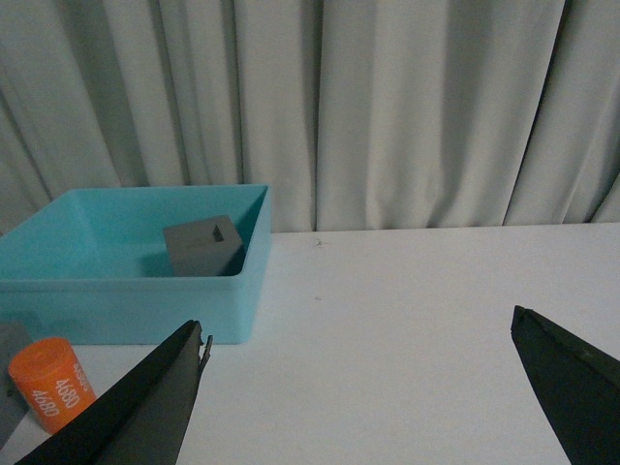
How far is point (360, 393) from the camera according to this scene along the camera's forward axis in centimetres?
38.6

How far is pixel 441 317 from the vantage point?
477 mm

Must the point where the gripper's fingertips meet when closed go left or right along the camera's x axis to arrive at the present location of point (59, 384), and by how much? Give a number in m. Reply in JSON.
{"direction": "left", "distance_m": 0.225}

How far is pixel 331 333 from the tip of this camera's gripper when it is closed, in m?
0.369

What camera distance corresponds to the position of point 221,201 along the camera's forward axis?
592mm

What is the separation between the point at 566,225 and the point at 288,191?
0.477 meters

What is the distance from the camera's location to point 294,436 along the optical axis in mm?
349

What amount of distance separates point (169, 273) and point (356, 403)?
13.16 inches

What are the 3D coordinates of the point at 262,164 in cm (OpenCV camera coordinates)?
(-7.4, -11.0, 58.4)

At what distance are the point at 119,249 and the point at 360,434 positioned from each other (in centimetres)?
47.9

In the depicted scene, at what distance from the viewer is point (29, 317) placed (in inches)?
16.51

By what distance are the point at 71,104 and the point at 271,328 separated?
0.420 metres

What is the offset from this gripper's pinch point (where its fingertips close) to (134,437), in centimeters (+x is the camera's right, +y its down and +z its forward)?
(-4.0, 1.4, -3.2)

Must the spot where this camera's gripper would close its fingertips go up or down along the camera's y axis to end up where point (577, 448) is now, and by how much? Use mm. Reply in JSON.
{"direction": "down", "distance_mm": 22}

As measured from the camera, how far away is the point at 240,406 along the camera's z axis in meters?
0.377

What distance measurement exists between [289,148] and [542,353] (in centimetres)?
52.3

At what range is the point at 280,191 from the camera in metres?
0.618

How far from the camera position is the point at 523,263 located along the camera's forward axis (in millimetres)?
566

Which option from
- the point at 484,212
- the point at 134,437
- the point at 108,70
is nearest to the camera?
the point at 134,437

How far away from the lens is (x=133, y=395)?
0.235 ft

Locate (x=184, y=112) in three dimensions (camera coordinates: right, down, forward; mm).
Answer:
(-177, -174, 539)

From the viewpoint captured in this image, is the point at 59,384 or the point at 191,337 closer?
the point at 191,337

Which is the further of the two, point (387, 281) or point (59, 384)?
point (387, 281)

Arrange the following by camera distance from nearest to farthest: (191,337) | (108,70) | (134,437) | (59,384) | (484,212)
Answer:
(134,437)
(191,337)
(59,384)
(108,70)
(484,212)

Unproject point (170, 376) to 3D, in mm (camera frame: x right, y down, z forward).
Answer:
(-30, 29, 81)

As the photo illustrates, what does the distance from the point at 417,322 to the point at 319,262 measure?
0.175m

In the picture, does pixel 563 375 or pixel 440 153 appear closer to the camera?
pixel 563 375
